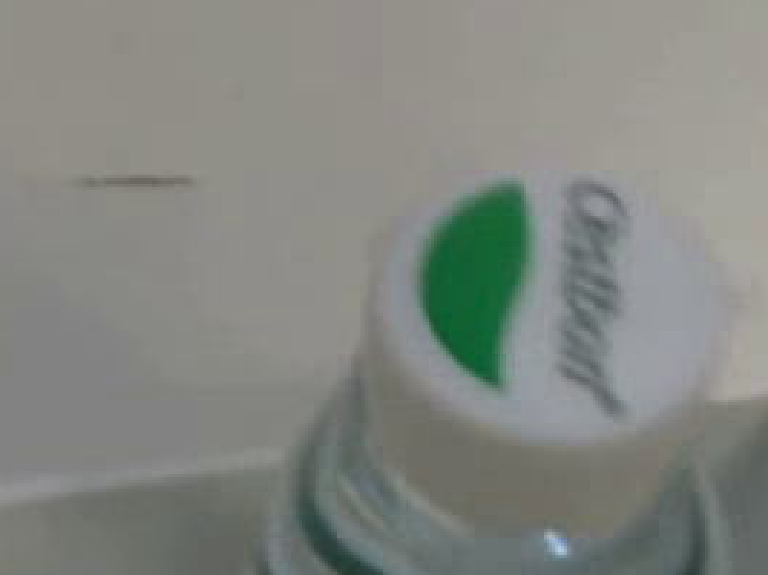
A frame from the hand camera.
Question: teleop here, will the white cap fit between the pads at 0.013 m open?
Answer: No.

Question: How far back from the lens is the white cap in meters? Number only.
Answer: 0.150

